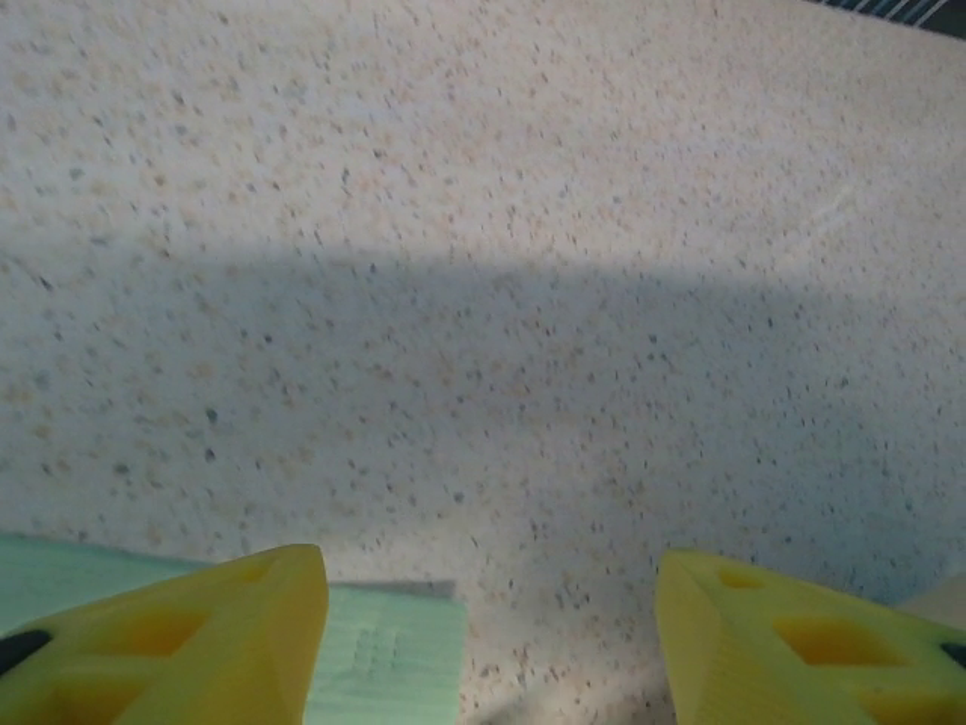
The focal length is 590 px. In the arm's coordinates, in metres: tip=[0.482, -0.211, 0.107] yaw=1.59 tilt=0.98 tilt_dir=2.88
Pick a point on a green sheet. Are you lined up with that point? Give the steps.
Green sheet: at (390, 657)
Spot straight below the gripper: (373, 608)
Gap right in the picture ≈ 0.006 m
Gap up in the picture ≈ -0.013 m
Picture right, in the arm's axes = (cos(yaw), sin(yaw)) = (cos(1.59), sin(1.59)) = (-0.019, 1.000)
Picture up, in the arm's axes = (-sin(yaw), cos(yaw)) = (-1.000, -0.019)
Move = gap right × picture right + gap up × picture up = 0.006 × (-0.019, 1.000) + (-0.013) × (-1.000, -0.019) = (0.013, 0.006) m
New position = tip + move = (0.482, -0.211) + (0.013, 0.006) = (0.495, -0.205) m
Distance to move = √(0.013² + 0.006²) = 0.014 m
Lined up (within 0.02 m)? 0.014 < 0.02, so yes
